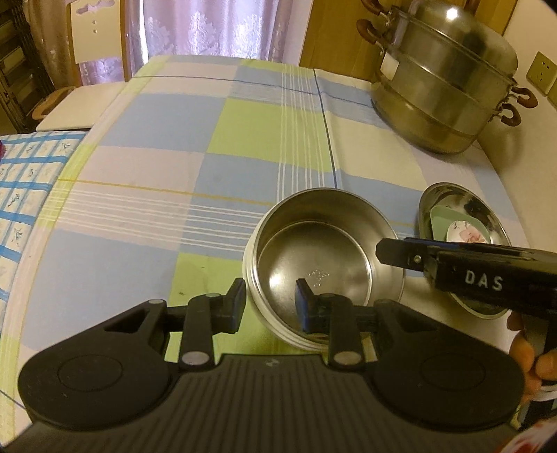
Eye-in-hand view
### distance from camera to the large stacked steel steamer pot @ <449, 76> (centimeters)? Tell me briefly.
The depth is 29.6 centimeters.

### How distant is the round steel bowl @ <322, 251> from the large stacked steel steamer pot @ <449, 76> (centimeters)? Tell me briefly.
About 36.6 centimeters.

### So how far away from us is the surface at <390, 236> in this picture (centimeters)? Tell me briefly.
About 18.7 centimeters from the camera.

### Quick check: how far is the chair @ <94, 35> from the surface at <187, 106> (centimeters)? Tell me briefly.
Close to 110.6 centimeters.

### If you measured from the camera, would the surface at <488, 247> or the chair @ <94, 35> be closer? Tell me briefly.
Pretty sure it's the surface at <488, 247>.

